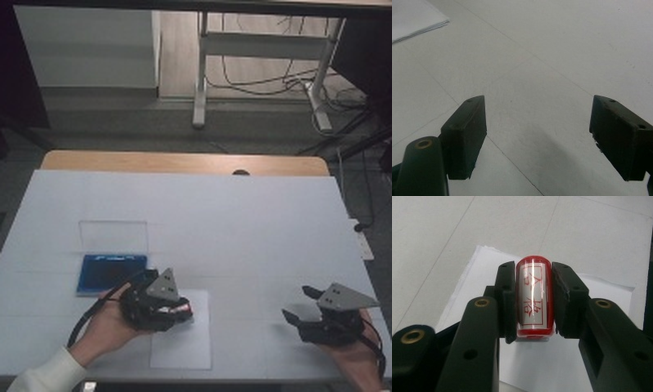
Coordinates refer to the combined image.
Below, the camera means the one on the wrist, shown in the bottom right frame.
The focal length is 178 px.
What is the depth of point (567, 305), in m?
0.084
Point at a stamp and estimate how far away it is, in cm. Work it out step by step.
Pixel: (534, 296)
Endpoints: (534, 255), (534, 339)
Span in pixels = 339 - 255 = 84 px
Physical span ≈ 5.0 cm
Depth = focal length · physical span / span in pixels = 178 · 5.0 / 84 = 10.6 cm
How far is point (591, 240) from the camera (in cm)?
18.5
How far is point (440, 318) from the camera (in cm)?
15.2
